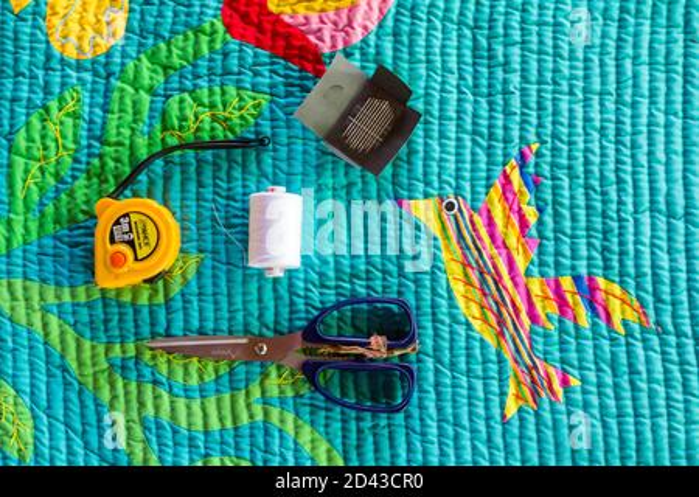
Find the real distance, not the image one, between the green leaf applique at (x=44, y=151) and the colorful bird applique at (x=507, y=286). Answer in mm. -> 382 mm
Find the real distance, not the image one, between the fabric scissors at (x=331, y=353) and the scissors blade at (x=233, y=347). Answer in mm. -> 75 mm
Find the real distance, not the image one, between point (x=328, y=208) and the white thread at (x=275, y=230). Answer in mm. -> 56 mm
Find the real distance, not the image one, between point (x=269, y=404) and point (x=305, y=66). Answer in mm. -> 269 mm
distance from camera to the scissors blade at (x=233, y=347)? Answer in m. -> 0.969 m
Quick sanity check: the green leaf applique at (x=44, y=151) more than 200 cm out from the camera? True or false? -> false
